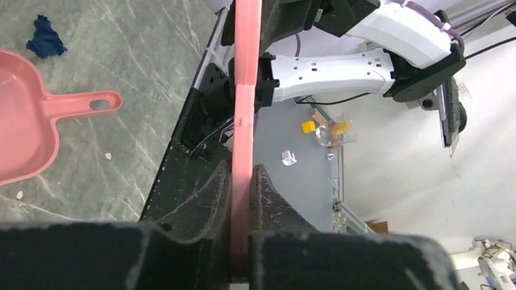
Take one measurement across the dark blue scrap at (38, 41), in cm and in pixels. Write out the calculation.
True size: about 3.7 cm
Edge pixels: (28, 48), (55, 31)
Size in the image = sqrt((55 - 28)^2 + (48 - 31)^2) = 32 px
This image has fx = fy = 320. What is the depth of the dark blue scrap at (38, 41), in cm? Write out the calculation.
Distance = focal length * true size / size in the image = 320 * 3.7 / 32 = 37.0 cm
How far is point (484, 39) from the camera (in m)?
0.697
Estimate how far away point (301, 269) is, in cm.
3.3
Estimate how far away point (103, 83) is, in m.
0.439
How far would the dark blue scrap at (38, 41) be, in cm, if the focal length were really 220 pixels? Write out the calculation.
Distance = focal length * true size / size in the image = 220 * 3.7 / 32 = 25.4 cm
